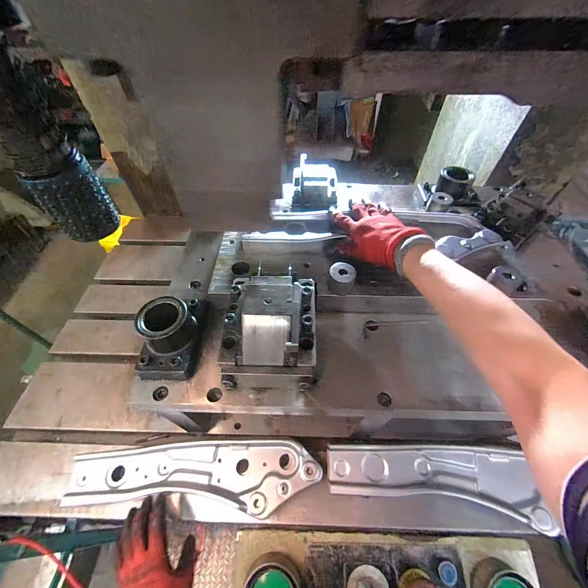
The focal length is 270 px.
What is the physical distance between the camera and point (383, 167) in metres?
1.726

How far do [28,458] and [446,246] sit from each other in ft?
2.889

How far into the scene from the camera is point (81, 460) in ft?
1.626

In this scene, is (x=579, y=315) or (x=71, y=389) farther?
(x=71, y=389)

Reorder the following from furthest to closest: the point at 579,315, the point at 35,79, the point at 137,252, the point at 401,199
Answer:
the point at 137,252 > the point at 401,199 > the point at 579,315 > the point at 35,79

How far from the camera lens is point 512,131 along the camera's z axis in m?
0.756

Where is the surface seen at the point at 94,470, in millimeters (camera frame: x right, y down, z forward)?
(-358, 317, 491)

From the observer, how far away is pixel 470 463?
1.563ft

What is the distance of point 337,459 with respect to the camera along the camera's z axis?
49.3cm

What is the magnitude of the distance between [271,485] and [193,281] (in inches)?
15.25

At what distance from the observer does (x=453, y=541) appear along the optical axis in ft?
1.522

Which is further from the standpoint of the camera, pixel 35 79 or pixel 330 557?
pixel 330 557

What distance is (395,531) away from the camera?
0.474m

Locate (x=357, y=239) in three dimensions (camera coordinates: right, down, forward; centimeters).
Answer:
(10.1, -8.7, 43.5)

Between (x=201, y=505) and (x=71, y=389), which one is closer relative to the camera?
(x=201, y=505)

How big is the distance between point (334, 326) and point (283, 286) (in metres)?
0.130

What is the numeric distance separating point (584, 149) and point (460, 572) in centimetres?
115.0

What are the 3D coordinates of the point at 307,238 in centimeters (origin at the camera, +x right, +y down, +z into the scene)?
(2.5, -10.2, 50.2)

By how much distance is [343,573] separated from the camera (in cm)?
45.2

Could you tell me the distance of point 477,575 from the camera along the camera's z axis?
0.452 metres

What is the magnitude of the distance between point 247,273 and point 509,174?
87.7 cm

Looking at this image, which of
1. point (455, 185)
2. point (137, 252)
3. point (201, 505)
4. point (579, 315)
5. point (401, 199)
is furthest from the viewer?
point (137, 252)

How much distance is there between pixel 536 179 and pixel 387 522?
108.7cm
